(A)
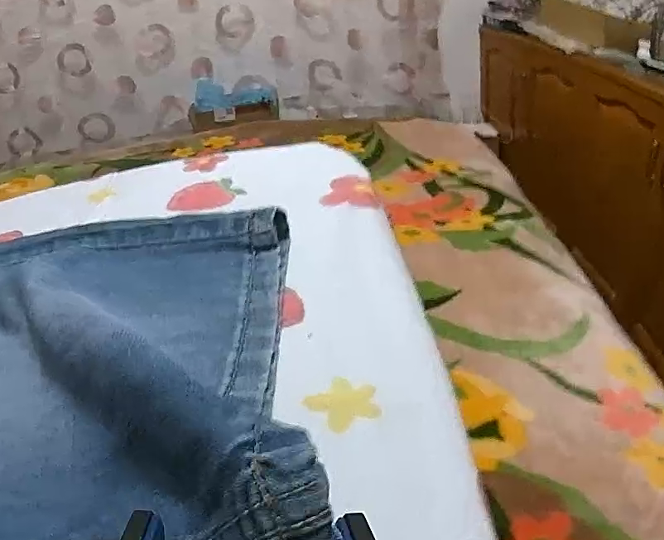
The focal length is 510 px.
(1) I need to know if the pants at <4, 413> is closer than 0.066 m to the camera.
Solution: No
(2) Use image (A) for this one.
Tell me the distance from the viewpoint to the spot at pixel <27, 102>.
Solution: Approx. 1.69 m
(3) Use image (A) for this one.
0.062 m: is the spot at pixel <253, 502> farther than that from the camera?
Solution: Yes
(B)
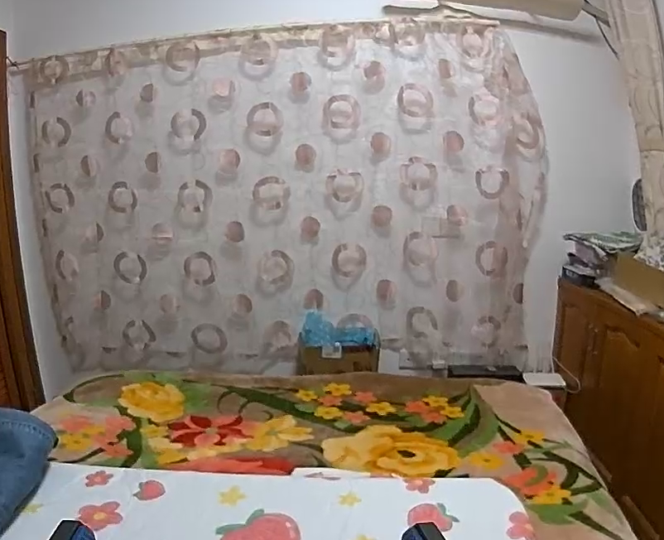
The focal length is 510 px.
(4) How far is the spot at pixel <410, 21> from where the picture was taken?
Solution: Approx. 1.31 m
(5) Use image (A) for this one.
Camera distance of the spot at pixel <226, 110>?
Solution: Approx. 1.78 m
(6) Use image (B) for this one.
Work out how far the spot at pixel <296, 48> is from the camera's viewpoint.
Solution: Approx. 1.32 m
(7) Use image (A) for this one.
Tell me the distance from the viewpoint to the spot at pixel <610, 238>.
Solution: Approx. 1.42 m
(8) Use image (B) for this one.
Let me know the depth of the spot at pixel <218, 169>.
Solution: Approx. 1.37 m
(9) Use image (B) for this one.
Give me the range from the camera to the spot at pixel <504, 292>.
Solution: Approx. 1.42 m
